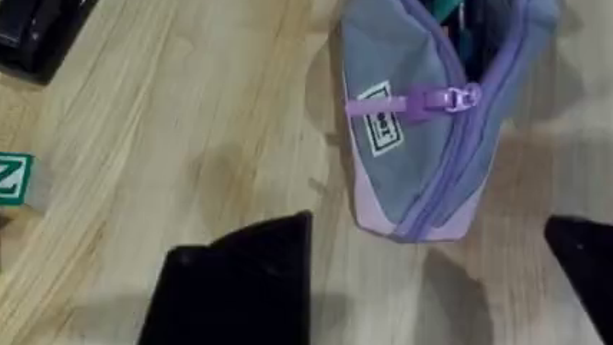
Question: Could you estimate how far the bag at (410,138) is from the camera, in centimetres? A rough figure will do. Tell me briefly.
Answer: It's about 28 centimetres away.

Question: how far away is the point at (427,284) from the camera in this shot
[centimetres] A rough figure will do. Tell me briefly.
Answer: Estimated at 32 centimetres.

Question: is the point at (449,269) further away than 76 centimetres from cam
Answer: No.

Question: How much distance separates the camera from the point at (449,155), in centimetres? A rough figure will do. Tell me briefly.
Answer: About 26 centimetres.

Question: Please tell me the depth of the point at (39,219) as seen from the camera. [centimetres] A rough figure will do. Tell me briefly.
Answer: Somewhere near 31 centimetres.

